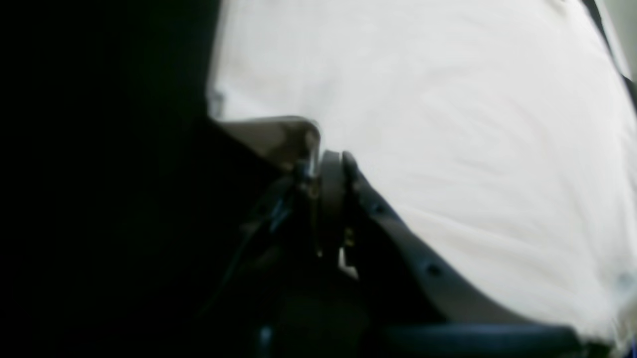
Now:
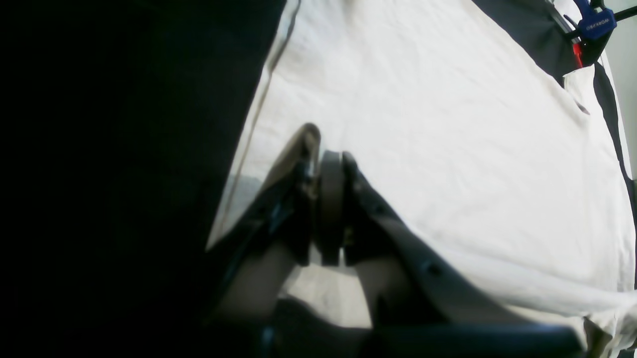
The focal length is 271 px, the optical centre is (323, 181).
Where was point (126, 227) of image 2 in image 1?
[154, 44]
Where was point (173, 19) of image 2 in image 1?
out of view
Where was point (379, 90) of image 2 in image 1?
out of view
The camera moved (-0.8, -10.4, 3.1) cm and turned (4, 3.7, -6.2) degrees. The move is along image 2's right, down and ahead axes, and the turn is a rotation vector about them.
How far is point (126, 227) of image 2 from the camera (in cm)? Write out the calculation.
In image 1: (154, 44)
Lens distortion: small
Without the rotation = (154, 44) rotated by (-4, -3.7, 6.2) degrees = (150, 44)
Disparity in y = 44 - 227 = -183 px
Pixels from centre = 44 - 181 = -137 px
Depth = (focal length × move down - pixels from centre × move ahead) / disparity = (271 × (-10.4) - (-137) × 3.1) / (-183) = (-2818.4 - (-424.7)) / (-183) = -2393.7 / (-183) = 13.1 cm
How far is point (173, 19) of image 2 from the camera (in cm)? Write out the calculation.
In image 1: out of view, so can't triangulate
Estimated depth ≈ 15.2 cm
